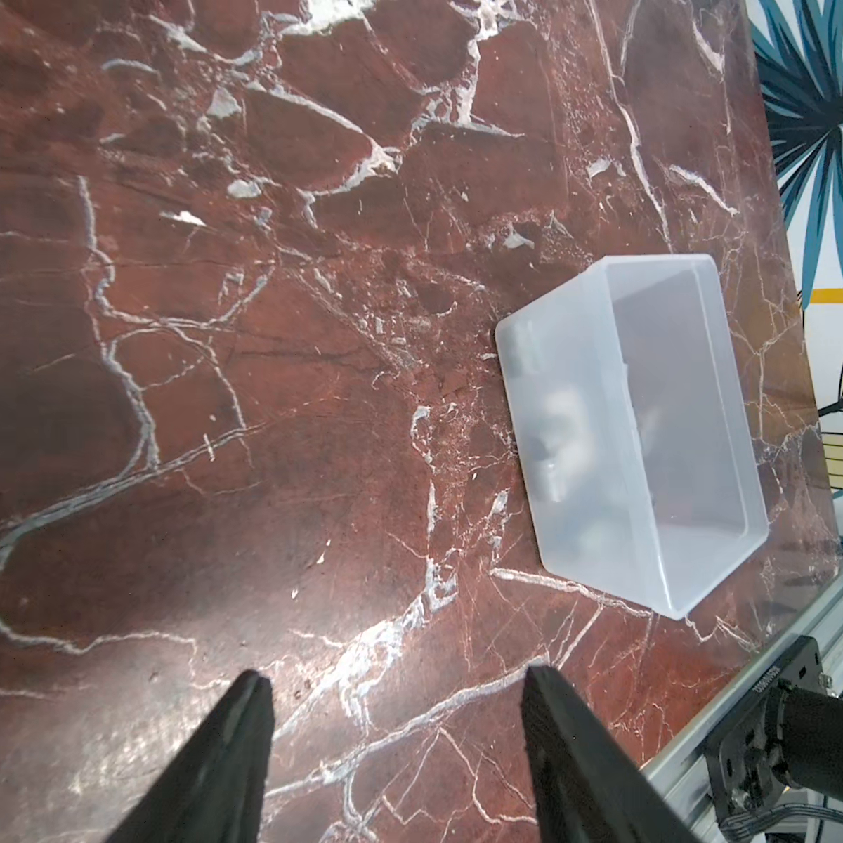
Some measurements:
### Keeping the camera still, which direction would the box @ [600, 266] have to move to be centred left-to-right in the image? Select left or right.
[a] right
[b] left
b

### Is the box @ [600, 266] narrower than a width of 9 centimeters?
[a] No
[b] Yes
a

